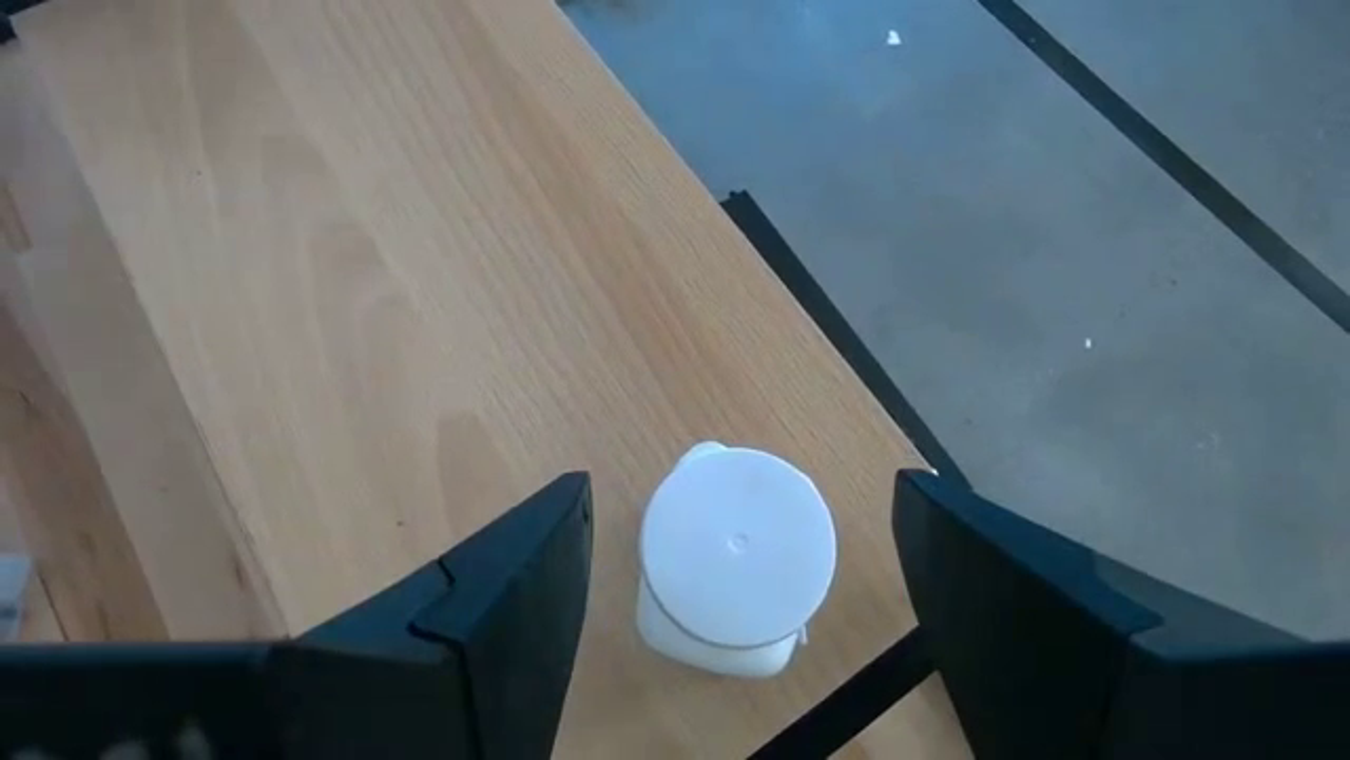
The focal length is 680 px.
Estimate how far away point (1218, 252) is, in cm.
141.0
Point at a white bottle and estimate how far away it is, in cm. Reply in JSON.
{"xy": [739, 526], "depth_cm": 13.5}
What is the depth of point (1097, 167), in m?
1.474
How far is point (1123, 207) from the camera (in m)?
1.439
